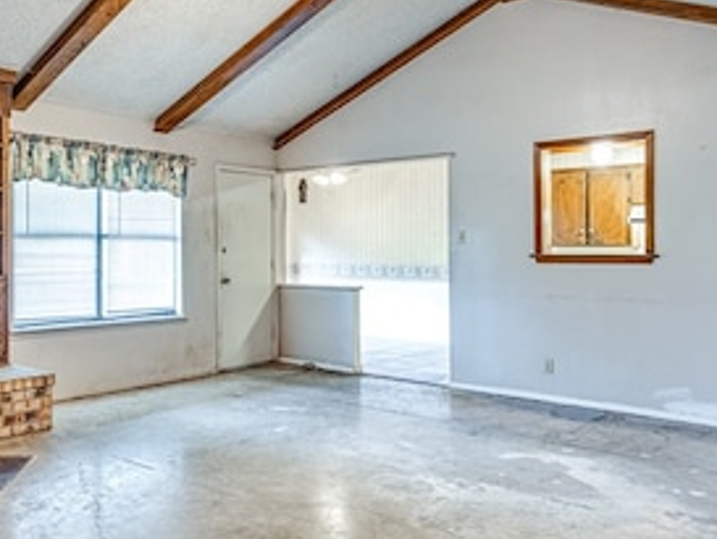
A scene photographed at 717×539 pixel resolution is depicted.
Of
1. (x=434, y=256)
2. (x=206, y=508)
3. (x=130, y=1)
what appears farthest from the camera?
(x=434, y=256)

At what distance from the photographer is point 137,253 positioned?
6.61 metres

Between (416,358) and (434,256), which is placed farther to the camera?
(434,256)

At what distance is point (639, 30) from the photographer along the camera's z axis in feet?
19.4

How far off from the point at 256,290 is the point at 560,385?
3.06 m

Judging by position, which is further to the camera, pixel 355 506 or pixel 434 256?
pixel 434 256

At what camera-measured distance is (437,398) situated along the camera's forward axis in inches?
254

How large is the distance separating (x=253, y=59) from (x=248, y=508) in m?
3.73

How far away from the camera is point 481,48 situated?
6596mm

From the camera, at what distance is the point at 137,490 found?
384 centimetres

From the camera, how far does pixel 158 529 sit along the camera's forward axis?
3.35m

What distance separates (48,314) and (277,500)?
2976mm

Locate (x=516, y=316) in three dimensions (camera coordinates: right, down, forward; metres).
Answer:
(1.21, 0.37, 6.53)

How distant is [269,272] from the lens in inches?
314

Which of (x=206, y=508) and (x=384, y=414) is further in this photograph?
(x=384, y=414)

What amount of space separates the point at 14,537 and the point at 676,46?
5306 millimetres

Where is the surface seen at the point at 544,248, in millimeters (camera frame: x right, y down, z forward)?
(1404, -178, 6382)

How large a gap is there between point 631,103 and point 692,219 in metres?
0.93

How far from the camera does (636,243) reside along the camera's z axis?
6.79 m

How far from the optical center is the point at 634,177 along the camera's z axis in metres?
6.97

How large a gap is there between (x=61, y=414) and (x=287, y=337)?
9.83ft

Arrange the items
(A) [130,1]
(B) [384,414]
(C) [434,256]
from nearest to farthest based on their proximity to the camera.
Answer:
(A) [130,1] < (B) [384,414] < (C) [434,256]

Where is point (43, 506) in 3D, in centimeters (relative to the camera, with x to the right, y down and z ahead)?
(-155, 115, 355)
